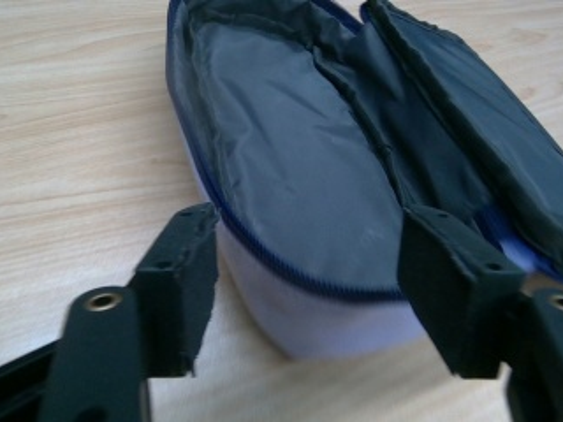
Identify whichever of the point at 240,85 and the point at 319,43 lies farther from the camera. Tell me briefly. -> Looks like the point at 319,43.
Could you check which is nearer to the camera, the point at 363,401 or the point at 208,111? Answer in a sentence. -> The point at 363,401 sits closer.
Which of the point at 224,108 or the point at 106,43 is the shorter distance from the camera? Answer in a sentence. -> The point at 224,108 is in front.
Estimate depth: the point at 322,74. Roughly is fine. Tell me briefly. -> Looks like 259 millimetres.
Estimate how far the point at 208,111 lies from the point at 240,85 in the physical scene. Roughly is fine. Tell me briefly. -> approx 33 millimetres
